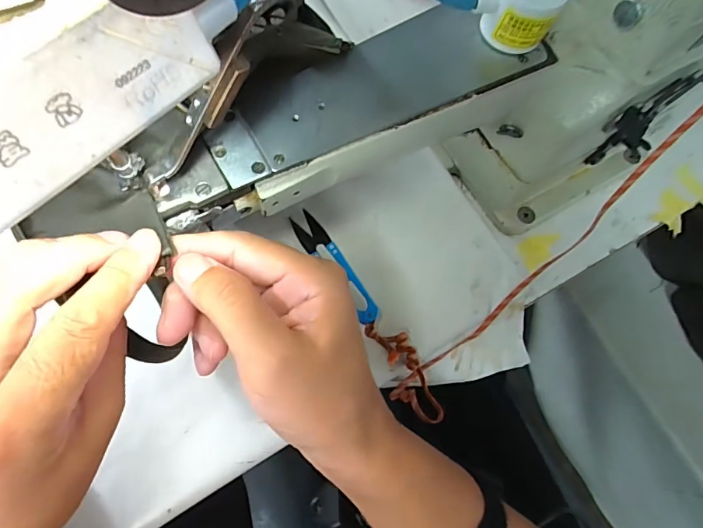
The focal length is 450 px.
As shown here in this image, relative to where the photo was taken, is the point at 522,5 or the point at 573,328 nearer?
the point at 522,5

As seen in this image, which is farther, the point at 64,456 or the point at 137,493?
the point at 137,493

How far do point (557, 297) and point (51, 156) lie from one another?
25.53 inches

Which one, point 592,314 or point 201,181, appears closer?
point 201,181

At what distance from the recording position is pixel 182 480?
0.969 feet

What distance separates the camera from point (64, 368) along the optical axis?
151 mm

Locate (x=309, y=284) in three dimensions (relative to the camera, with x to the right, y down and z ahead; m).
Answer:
(-0.019, 0.009, 0.204)

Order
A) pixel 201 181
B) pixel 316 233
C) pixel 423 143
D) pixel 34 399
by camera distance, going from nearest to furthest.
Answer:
pixel 34 399, pixel 201 181, pixel 423 143, pixel 316 233

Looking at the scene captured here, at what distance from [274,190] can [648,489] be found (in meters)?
0.711

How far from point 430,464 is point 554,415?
24.48 inches

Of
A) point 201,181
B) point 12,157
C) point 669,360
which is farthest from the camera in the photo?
point 669,360

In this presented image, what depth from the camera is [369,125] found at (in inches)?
9.02

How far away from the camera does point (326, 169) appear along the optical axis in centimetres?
23.3

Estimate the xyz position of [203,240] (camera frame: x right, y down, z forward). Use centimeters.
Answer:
(-6.9, -1.1, 20.6)

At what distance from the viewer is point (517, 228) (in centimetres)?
38.7

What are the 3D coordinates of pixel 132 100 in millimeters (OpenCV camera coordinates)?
(-48, -36, 97)

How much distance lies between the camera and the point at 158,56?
0.098m

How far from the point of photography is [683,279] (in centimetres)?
57.7

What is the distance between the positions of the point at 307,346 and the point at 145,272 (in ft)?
0.245

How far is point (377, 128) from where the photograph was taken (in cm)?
23.1

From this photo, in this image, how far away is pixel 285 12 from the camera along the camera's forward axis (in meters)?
0.183

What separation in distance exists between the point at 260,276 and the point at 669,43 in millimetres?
235

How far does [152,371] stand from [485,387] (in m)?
0.356
